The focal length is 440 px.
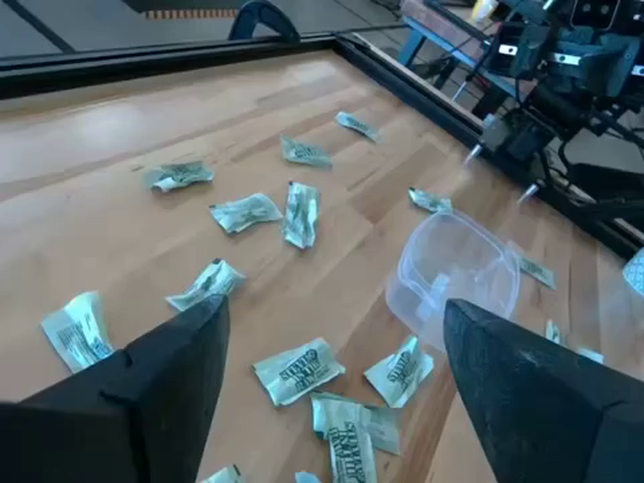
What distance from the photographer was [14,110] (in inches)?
12.67

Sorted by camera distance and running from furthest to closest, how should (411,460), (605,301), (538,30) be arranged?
(605,301) → (538,30) → (411,460)

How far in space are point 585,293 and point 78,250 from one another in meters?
0.559

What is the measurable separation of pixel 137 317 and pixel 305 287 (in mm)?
125

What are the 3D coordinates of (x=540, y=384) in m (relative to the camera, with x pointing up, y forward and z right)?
(-0.024, 0.073, 0.036)

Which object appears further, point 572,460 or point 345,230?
point 345,230

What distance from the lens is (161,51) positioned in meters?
0.458

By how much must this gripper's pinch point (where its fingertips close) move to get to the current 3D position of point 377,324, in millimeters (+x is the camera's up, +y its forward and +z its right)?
(-44, 231, 37)

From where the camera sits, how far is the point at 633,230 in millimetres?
717

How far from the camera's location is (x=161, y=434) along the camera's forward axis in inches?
2.61

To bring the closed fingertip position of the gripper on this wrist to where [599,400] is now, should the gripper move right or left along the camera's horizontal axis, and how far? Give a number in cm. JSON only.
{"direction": "right", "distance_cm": 3.4}

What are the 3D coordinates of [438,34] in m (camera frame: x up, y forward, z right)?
(0.806, 1.707, 0.448)

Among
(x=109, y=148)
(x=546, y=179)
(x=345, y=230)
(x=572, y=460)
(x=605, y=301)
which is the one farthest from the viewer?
(x=546, y=179)

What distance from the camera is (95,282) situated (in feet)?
0.838

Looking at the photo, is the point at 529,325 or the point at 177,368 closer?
the point at 177,368

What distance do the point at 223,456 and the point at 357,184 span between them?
0.326 meters

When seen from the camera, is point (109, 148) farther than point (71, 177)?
Yes

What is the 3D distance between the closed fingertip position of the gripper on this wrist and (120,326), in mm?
182

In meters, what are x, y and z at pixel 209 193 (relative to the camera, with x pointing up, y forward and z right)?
(0.040, 0.358, -0.094)

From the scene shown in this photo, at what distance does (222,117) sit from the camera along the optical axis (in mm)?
451

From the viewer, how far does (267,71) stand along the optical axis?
0.582 metres

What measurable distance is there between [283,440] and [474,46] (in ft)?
5.749

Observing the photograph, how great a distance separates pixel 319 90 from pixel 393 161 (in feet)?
0.517

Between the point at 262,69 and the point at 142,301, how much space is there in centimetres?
41.9

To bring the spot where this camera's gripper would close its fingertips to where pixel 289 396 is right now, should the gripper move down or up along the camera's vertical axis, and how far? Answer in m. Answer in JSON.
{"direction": "down", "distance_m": 0.072}

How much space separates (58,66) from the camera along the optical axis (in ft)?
1.173

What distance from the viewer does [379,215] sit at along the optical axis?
456mm
